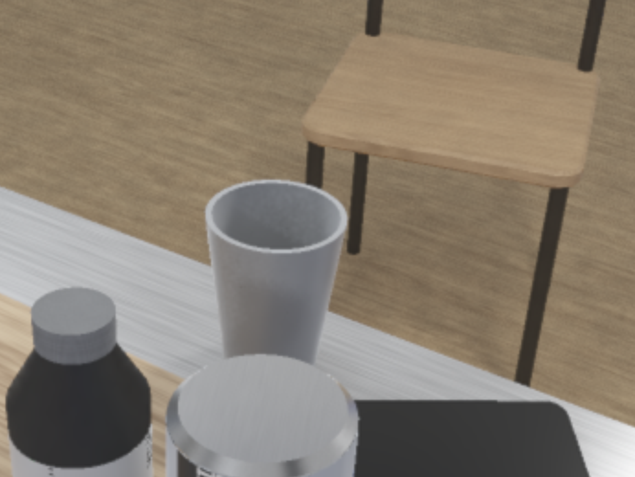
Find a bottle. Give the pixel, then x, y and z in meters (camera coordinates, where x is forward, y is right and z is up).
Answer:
[81, 457], at (0.459, -0.086, -0.080)

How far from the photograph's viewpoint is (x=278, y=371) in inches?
17.48

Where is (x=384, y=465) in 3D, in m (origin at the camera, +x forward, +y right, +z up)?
(0.573, 0.031, -0.104)

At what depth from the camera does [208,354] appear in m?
0.651

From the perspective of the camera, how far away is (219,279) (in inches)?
23.85

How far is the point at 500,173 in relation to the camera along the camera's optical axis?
187.4 cm

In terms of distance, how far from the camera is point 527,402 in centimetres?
61.8

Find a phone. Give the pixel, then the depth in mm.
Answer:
[467, 461], 578 mm

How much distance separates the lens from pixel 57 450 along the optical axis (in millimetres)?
456

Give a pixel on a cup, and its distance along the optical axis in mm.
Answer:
(274,281), 588 mm

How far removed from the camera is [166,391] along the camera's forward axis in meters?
0.622

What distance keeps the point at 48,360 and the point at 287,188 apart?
20.8 cm

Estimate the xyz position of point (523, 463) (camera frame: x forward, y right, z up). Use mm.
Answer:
(579, 97, -105)

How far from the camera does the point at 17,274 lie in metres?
0.704
